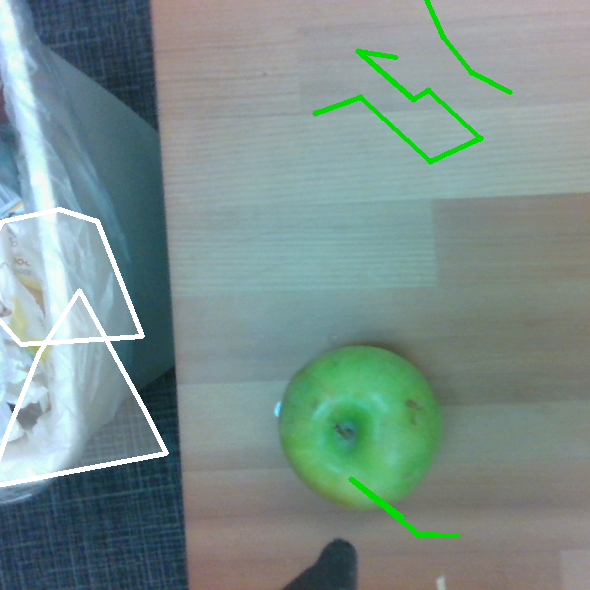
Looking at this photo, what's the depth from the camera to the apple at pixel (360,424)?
12.0 inches

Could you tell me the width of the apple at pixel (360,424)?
2.6 inches

